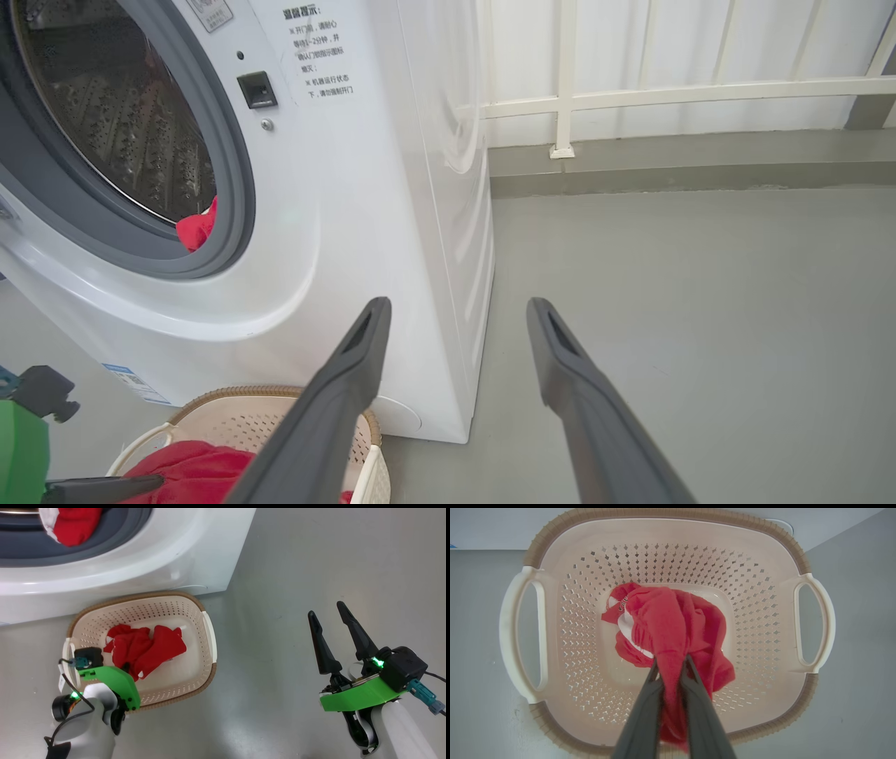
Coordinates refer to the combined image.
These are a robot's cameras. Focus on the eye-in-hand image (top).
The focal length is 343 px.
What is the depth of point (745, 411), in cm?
46.3
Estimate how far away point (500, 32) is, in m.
0.97
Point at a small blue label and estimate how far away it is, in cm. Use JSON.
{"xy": [134, 381], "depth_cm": 54.9}
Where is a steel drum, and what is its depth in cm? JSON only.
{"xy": [112, 112], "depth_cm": 50.8}
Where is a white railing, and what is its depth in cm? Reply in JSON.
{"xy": [630, 99], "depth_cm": 97.0}
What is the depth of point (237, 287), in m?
0.37
